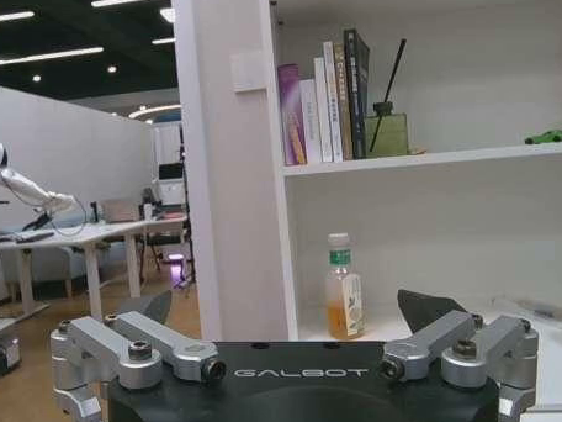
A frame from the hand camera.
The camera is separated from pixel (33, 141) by 16.4 feet.
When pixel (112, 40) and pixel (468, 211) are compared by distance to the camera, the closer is pixel (468, 211).
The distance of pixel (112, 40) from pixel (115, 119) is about 3.5 feet.
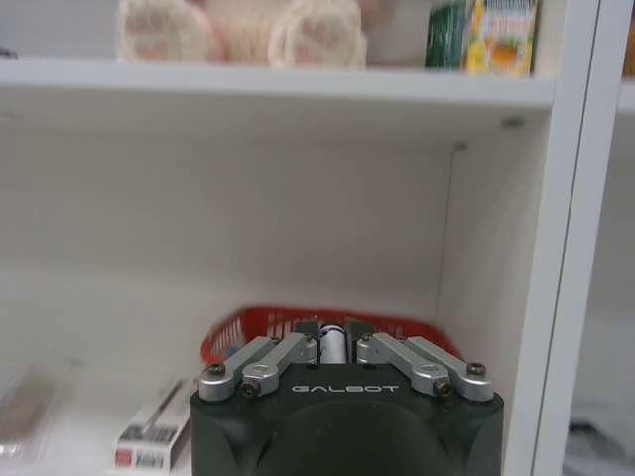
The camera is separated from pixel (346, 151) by 1.6 feet.
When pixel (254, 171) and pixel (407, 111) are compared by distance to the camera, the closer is pixel (407, 111).
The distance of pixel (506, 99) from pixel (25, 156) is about 1.9 feet.
